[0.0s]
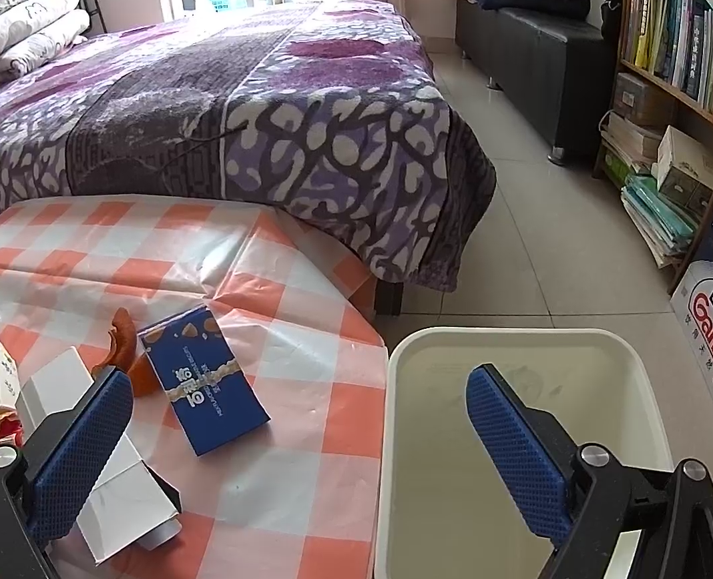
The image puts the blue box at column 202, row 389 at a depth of 249 mm.
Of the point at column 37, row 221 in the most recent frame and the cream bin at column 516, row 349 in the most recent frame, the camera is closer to the cream bin at column 516, row 349 in the most recent frame.
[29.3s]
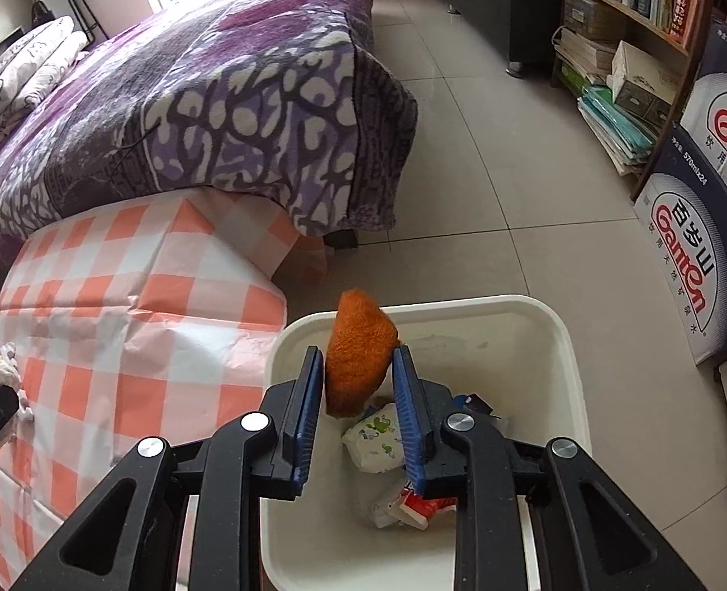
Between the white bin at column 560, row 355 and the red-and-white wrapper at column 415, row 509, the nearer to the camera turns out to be the white bin.
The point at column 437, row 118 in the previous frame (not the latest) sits 467 mm from the camera.
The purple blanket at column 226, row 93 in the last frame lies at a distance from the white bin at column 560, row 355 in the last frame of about 421 mm.
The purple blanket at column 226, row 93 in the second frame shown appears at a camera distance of 323 mm.
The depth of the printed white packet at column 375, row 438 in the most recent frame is 384 mm.
